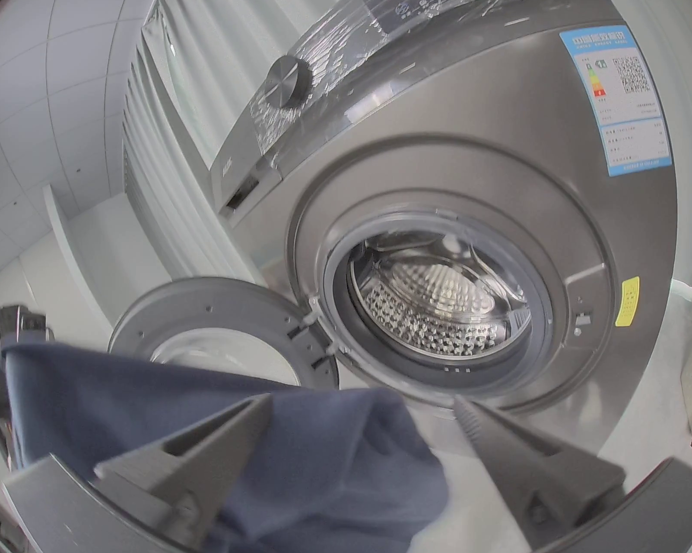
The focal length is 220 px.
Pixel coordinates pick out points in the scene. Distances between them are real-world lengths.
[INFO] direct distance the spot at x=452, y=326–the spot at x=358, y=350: 0.276 metres
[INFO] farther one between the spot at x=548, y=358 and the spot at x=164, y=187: the spot at x=164, y=187
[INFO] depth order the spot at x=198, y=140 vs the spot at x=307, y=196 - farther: the spot at x=198, y=140
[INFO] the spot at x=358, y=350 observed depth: 0.412 metres
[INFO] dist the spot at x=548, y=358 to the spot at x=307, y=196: 0.362 metres
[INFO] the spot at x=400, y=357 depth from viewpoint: 0.424 metres
